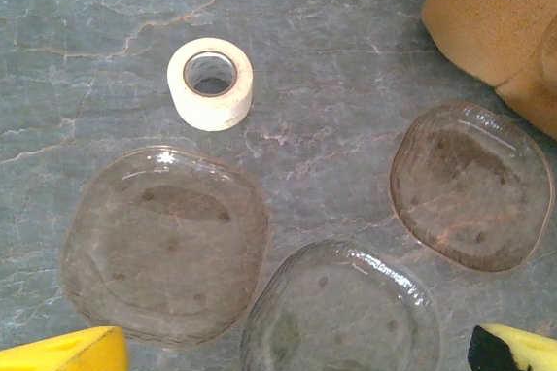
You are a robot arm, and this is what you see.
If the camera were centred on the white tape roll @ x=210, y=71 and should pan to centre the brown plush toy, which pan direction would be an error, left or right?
left
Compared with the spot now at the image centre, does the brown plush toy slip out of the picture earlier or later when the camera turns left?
earlier
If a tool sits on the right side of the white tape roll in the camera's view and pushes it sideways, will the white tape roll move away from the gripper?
yes
